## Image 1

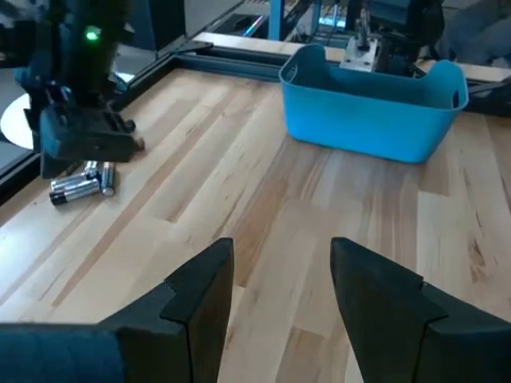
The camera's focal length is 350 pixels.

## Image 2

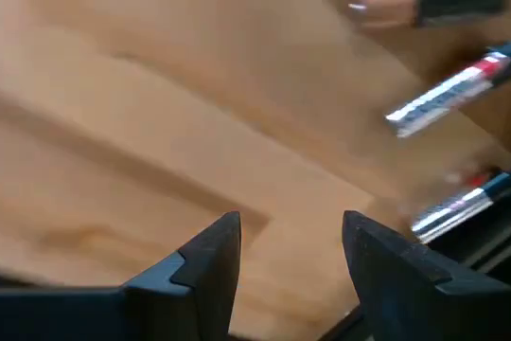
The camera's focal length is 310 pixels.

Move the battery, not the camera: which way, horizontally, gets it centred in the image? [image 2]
left
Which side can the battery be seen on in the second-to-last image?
left
